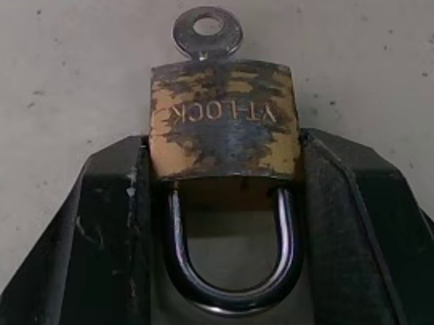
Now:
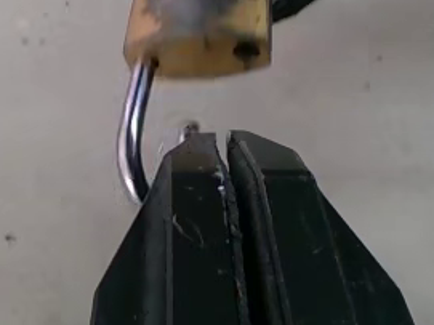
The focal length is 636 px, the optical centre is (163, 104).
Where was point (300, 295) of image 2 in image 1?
on the gripper
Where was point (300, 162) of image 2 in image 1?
on the gripper
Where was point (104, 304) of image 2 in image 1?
on the gripper
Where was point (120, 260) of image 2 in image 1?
on the gripper
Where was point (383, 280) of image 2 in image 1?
on the gripper
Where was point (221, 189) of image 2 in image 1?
on the gripper
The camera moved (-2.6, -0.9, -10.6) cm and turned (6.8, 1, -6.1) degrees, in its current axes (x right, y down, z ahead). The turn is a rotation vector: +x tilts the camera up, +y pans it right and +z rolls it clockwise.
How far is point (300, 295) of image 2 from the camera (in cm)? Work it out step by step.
Match in image 1: it moves with the camera, so can't triangulate
Depth: about 6.2 cm
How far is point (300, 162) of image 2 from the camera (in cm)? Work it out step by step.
Match in image 1: it moves with the camera, so can't triangulate
Depth: about 8.2 cm
